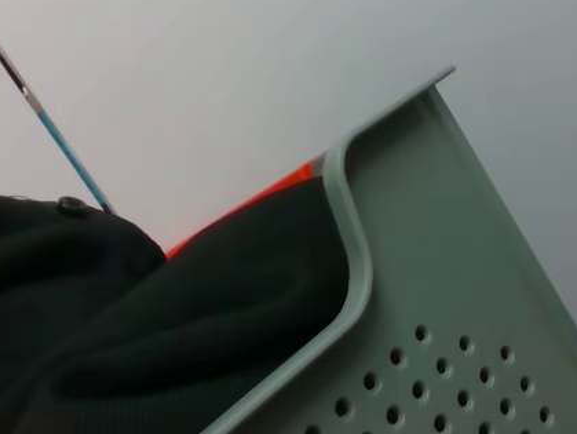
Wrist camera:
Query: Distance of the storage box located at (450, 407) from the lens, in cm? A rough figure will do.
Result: 21
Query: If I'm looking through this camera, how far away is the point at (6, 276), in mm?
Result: 237
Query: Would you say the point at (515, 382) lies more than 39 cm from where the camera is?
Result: No
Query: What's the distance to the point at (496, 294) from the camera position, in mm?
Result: 233
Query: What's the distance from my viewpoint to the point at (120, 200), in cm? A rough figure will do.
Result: 41
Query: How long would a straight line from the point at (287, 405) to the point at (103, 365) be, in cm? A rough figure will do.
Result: 4
